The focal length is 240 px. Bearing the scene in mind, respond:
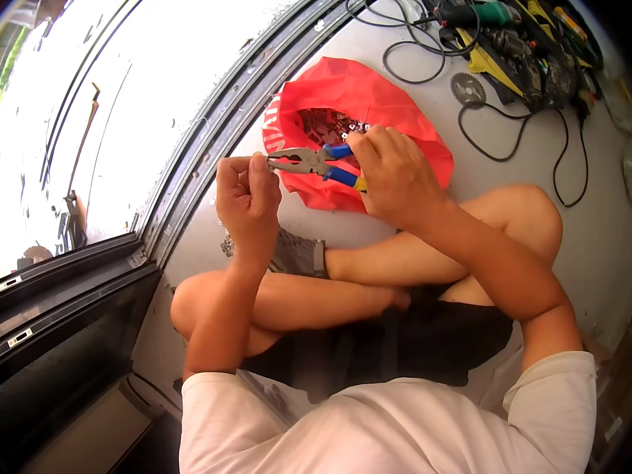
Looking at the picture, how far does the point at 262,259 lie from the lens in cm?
28.8

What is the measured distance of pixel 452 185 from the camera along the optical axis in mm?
486

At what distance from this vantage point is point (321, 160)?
10.55 inches

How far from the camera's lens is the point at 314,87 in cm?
40.7

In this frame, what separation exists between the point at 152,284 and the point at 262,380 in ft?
1.62

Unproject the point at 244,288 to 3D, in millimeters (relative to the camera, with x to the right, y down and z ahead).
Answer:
(-89, 65, 292)

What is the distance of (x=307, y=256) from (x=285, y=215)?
134 mm

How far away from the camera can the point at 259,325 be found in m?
0.40

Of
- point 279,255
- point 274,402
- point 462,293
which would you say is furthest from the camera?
point 274,402

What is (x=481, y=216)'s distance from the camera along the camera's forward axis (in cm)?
29.8

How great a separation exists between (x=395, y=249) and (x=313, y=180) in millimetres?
191

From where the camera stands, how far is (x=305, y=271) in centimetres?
48.8

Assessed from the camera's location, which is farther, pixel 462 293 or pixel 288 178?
pixel 288 178

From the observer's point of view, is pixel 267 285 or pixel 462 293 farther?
pixel 267 285

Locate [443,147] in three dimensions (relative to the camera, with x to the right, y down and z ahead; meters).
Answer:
(0.241, -0.169, 0.391)

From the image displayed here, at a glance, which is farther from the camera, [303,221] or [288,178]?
[303,221]

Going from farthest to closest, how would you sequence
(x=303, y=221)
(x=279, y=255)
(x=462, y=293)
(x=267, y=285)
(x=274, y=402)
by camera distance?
(x=274, y=402), (x=303, y=221), (x=279, y=255), (x=267, y=285), (x=462, y=293)

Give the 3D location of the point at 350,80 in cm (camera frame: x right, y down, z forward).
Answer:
(7.1, -30.3, 39.9)

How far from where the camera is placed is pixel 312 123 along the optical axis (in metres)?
0.51

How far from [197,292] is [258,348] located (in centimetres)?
14.5

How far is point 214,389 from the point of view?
265 millimetres

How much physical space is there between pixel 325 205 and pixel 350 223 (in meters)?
0.09

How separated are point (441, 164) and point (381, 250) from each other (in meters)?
0.20
